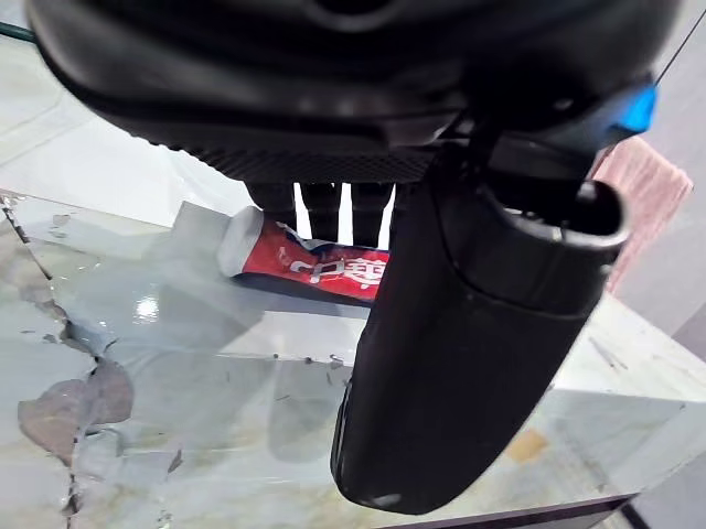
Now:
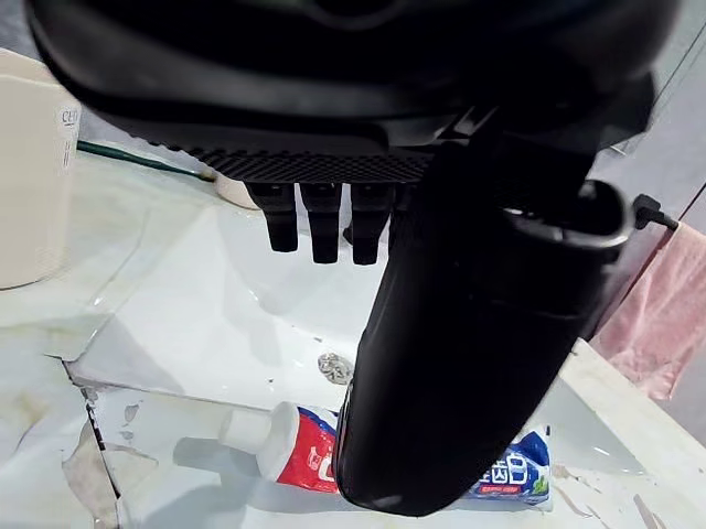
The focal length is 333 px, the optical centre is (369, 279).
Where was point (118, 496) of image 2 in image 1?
[51, 276]
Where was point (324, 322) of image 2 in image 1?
hidden
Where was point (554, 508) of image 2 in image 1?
hidden
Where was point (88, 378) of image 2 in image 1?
[4, 189]
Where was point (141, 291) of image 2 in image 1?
[63, 138]
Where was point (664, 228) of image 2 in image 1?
hidden
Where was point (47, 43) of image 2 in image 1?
on the gripper
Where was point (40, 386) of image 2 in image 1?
out of view
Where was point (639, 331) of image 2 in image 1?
hidden
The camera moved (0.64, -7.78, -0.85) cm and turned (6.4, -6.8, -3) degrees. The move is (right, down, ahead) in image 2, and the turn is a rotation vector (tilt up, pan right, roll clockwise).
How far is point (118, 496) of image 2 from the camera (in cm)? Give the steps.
In image 1: (51, 276)
Lens distortion: small
With the camera's turn undone = (51, 276) rotated by (-6.4, 6.8, 3) degrees = (118, 298)
Shift in y = 298 - 496 = -198 px
Pixels from centre = 298 - 279 = 19 px
Depth = (focal length · move down - pixels from centre · move ahead) / shift = (333 · (-7.78) - 19 · (-0.85)) / (-198) = (-2590.74 - (-16.15)) / (-198) = -2574.59 / (-198) = 13.0 cm
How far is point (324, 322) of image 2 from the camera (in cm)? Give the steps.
In image 1: hidden, so can't triangulate
Depth ≈ 49.0 cm
